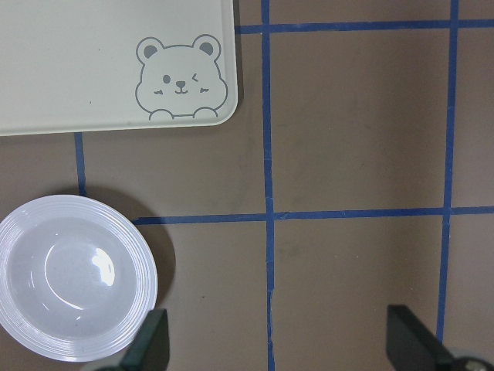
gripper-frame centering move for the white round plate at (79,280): 24.0 centimetres to the left, 9.8 centimetres down.
